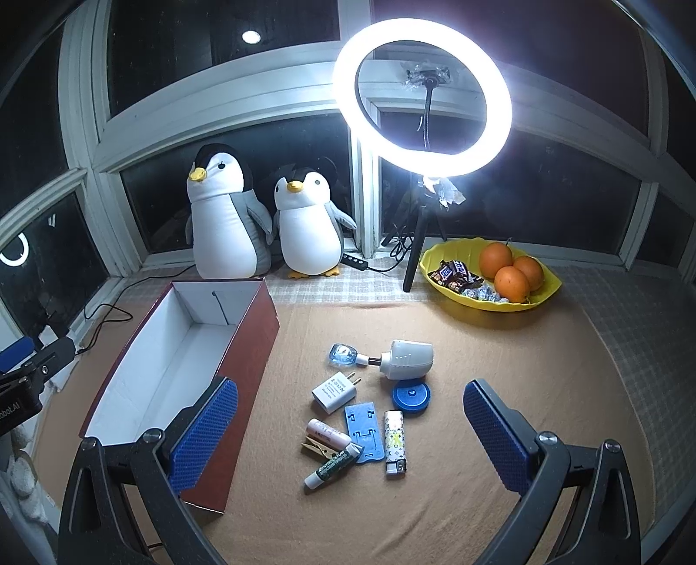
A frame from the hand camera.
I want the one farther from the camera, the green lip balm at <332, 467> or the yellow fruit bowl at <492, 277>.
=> The yellow fruit bowl
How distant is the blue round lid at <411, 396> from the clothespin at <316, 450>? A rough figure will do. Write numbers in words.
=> Fourteen centimetres
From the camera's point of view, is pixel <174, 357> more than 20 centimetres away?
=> Yes
